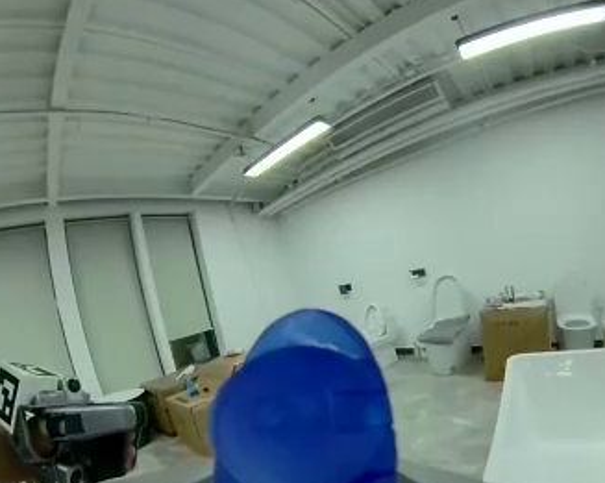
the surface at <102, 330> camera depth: 2.80 metres
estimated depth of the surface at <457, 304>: 2.83 metres
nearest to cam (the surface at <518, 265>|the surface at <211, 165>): the surface at <518, 265>
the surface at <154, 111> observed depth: 2.36 metres
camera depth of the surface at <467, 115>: 2.66 metres
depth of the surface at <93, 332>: 2.73 metres
